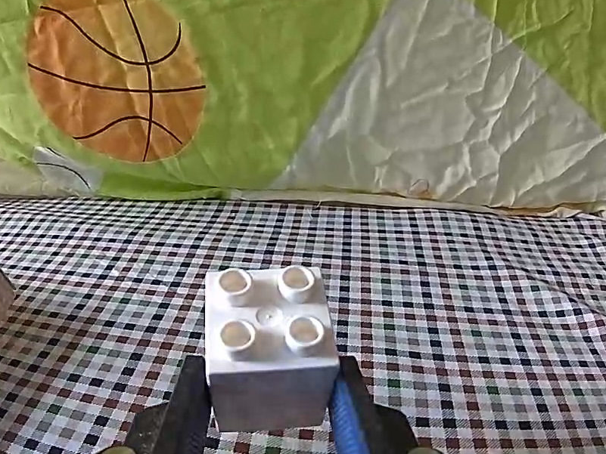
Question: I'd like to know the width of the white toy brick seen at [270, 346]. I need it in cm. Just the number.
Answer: 3.1

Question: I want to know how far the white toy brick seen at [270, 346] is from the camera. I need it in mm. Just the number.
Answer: 106

